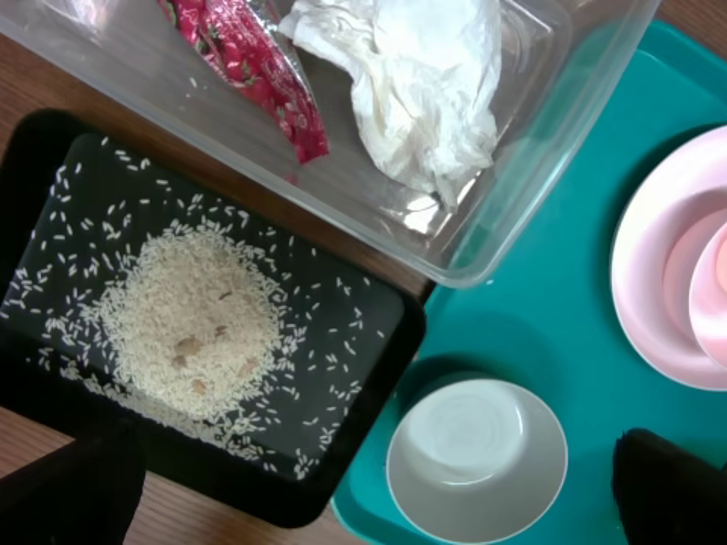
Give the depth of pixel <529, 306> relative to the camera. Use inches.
Roughly 13.8 in.
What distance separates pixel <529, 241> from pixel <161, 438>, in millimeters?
About 302 mm, straight-line.
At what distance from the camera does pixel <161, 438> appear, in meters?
About 0.365 m from the camera.
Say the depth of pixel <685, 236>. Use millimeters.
Maybe 335 mm.
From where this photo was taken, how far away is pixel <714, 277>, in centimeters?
Looks like 34.1 cm.
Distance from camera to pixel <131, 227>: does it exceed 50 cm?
No.
